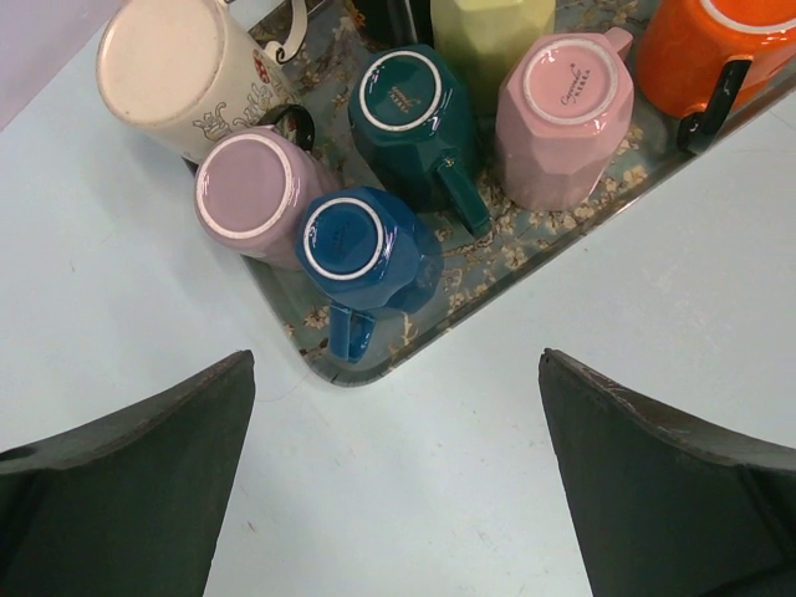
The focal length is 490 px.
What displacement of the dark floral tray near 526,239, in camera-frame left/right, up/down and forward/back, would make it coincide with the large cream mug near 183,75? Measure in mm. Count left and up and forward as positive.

(233, 98, -54)

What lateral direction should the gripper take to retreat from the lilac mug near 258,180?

right

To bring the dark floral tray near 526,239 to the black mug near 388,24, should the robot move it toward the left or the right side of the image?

left

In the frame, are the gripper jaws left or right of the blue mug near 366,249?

right

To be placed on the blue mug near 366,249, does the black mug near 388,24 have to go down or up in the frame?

down

